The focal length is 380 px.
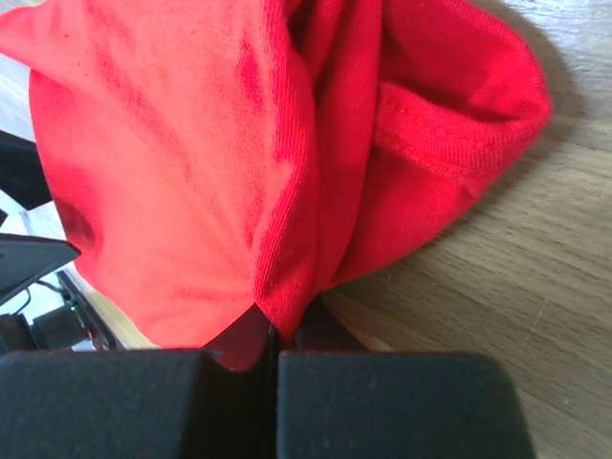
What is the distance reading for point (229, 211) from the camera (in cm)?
13.4

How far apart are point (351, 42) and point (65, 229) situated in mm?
231

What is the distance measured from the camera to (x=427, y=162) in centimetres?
8.8

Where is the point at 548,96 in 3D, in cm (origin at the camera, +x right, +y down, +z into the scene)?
(4.6, -2.6, 7.1)

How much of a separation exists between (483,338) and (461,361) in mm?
85

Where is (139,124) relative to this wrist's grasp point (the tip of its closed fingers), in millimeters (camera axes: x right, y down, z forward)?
(-62, -62, 1)

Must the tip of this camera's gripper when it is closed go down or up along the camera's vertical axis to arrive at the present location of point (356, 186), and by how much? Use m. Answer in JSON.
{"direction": "up", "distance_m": 0.031}

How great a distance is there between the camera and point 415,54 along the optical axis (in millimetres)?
85

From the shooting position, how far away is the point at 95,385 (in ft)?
0.104

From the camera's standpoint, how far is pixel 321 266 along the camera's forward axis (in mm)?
104

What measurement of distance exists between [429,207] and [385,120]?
0.024 m

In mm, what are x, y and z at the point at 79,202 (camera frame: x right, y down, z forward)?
(-136, -17, 221)

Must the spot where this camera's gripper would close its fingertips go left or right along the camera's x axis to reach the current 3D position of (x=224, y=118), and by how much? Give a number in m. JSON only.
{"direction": "left", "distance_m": 0.021}

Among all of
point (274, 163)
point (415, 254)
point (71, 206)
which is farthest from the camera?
point (71, 206)

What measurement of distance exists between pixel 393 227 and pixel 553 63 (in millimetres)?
50

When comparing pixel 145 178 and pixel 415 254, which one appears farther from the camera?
pixel 145 178

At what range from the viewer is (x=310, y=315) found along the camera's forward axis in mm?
100

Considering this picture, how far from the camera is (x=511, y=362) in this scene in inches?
4.08

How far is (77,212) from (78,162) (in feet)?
0.119

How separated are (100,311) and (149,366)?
0.552 m

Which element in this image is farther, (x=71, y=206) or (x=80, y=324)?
(x=80, y=324)

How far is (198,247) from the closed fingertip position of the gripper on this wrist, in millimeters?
46

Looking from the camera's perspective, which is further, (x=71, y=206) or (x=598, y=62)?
(x=71, y=206)

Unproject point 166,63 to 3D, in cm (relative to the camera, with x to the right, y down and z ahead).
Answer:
(-4.8, -5.7, 12.6)

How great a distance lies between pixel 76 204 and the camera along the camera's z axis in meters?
0.223

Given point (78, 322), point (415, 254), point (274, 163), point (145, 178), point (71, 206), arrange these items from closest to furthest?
point (274, 163), point (415, 254), point (145, 178), point (71, 206), point (78, 322)

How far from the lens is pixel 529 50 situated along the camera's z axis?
71 mm
